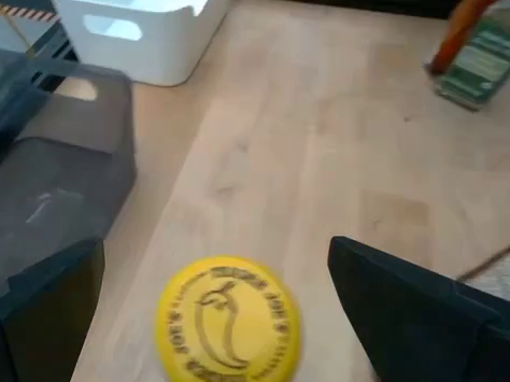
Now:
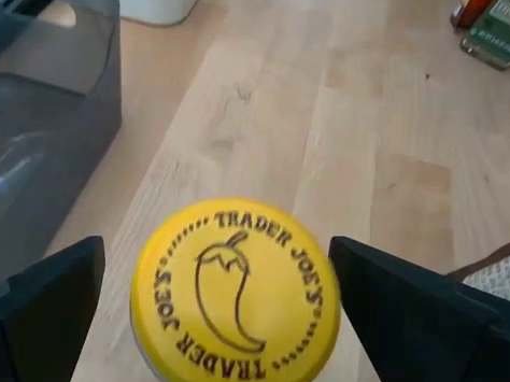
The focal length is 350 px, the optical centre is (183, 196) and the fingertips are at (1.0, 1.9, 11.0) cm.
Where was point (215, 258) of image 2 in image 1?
[212, 301]
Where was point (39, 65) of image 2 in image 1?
[65, 130]
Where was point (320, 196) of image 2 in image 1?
[312, 233]
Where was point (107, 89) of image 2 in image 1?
[124, 154]
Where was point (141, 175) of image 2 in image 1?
[155, 224]
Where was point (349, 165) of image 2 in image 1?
[337, 204]
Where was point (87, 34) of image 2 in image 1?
[107, 107]
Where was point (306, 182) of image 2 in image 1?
[299, 221]
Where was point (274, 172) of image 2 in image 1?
[271, 214]
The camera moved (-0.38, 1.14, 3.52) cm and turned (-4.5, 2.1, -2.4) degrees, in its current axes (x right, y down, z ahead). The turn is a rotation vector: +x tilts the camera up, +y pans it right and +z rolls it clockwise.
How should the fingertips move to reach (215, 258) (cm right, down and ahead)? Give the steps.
Same point in image 1: (212, 301)
Lens distortion: small
With the camera's turn undone = (212, 301) rotated by (4.5, -2.1, 2.4) degrees = (195, 272)
Shift in x = 195 - 215 = -20 px
Pixels from centre = 195 - 183 = 12 px
Depth = (focal length * move right - pixels from centre * move ahead) / shift = (350 * (-0.38) - 12 * 3.52) / (-20) = (-133 - 42.24) / (-20) = -175.24 / (-20) = 8.8 cm
Right of the camera = (x - centre x) * depth / focal length = (215 - 183) * 8.8 / 350 = 0.8 cm
Down from the camera = (y - centre y) * depth / focal length = (258 - 196) * 8.8 / 350 = 1.6 cm
From the fingertips = (right, down, depth) - fingertips = (0.8, 1.6, 8.8) - (1.0, 1.9, 11.0) = (-0.2, -0.3, -2.2) cm
If I closed now, would that point be between the fingertips? maybe
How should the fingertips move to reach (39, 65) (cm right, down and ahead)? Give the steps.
Same point in image 1: (65, 130)
Lens distortion: small
With the camera's turn undone = (65, 130) rotated by (4.5, -2.1, 2.4) degrees = (52, 95)
Shift in y = 95 - 65 = 30 px
Pixels from centre = 95 - 196 = -101 px
Depth = (focal length * move down - pixels from centre * move ahead) / shift = (350 * 1.14 - (-101) * 3.52) / 30 = (399 - (-355.52)) / 30 = 754.52 / 30 = 25.2 cm
Right of the camera = (x - centre x) * depth / focal length = (39 - 183) * 25.2 / 350 = -10.4 cm
Down from the camera = (y - centre y) * depth / focal length = (65 - 196) * 25.2 / 350 = -9.4 cm
From the fingertips = (right, down, depth) - fingertips = (-10.4, -9.4, 25.2) - (1.0, 1.9, 11.0) = (-11.4, -11.3, 14.2) cm
If I closed now, would that point be between the fingertips? no
